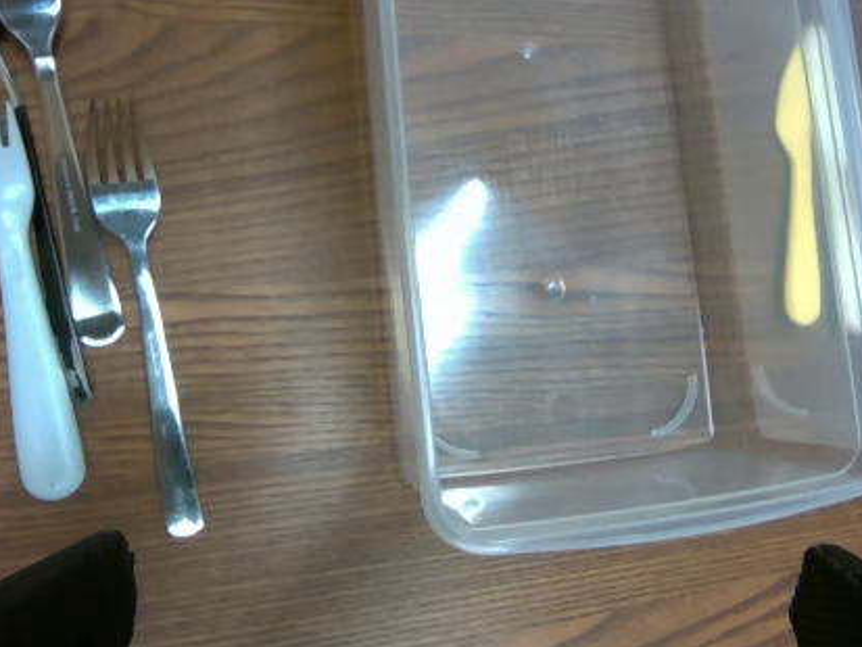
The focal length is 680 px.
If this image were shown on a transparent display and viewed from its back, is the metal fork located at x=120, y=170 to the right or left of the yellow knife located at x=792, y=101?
Right.

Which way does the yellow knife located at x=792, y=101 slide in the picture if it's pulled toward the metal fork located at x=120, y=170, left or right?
Left.

